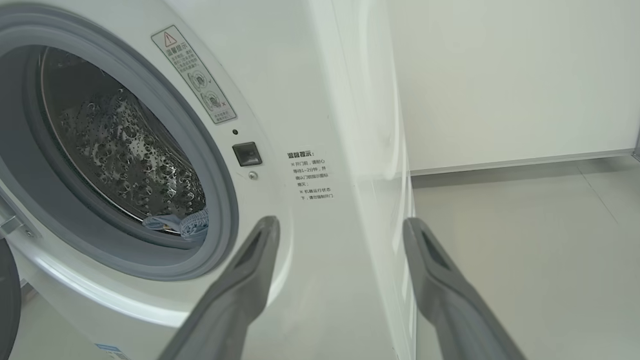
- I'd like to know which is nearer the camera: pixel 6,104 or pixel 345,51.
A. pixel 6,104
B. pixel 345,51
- B
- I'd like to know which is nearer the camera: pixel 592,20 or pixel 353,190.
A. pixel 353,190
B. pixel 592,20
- A
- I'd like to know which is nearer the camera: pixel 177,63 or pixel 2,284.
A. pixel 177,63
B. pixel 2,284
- A
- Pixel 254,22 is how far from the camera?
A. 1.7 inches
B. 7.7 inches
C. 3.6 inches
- B
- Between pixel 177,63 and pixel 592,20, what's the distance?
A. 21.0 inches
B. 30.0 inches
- B
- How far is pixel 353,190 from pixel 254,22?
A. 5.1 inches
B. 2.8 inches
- A
